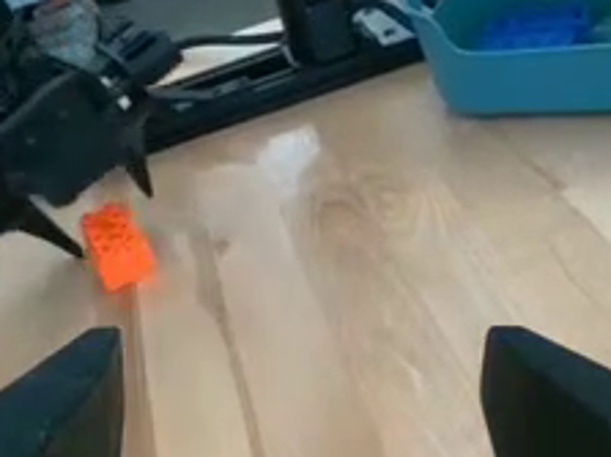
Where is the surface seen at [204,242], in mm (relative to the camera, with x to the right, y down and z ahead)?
(-61, 8, 525)

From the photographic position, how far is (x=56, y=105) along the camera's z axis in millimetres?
417

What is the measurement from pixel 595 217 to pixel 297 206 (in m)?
0.168

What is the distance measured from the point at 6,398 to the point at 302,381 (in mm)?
331

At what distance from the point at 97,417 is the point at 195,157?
1.779 feet

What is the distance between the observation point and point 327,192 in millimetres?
535

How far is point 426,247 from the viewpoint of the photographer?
467 millimetres

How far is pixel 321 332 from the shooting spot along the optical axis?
0.431 metres

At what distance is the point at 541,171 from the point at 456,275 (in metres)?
0.095

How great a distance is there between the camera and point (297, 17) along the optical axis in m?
0.638

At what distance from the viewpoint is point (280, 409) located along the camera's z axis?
0.396 meters

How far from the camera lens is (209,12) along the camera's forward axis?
11.213ft

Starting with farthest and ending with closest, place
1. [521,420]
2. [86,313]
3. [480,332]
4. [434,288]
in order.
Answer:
[86,313]
[434,288]
[480,332]
[521,420]

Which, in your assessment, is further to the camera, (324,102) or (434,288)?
(324,102)

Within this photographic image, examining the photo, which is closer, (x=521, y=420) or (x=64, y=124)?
(x=521, y=420)

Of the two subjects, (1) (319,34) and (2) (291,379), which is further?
(1) (319,34)

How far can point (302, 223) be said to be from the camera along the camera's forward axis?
51.6 centimetres

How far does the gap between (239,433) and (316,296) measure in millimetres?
92

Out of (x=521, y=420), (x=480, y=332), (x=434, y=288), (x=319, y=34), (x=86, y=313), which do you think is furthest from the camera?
(x=319, y=34)

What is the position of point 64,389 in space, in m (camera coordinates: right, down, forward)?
(-0.023, 0.015, 0.084)

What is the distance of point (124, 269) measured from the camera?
1.647 ft

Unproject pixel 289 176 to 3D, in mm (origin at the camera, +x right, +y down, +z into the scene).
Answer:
(-12, -33, 565)

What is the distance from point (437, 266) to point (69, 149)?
19.1cm
